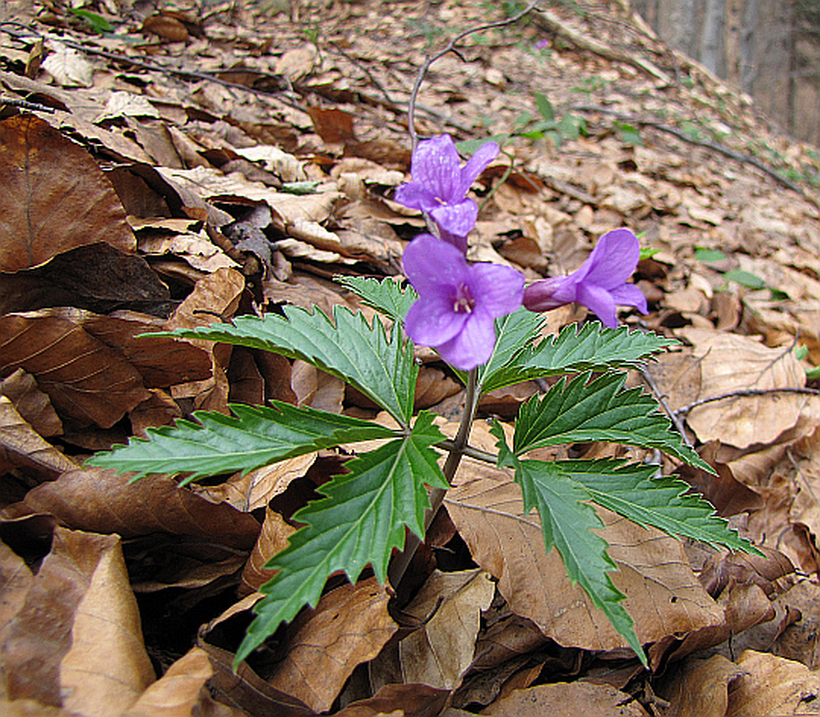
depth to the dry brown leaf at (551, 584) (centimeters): 18
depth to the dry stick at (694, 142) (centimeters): 73
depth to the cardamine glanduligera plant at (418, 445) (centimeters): 16
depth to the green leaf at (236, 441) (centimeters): 15
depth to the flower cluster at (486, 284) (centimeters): 15
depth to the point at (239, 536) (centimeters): 17
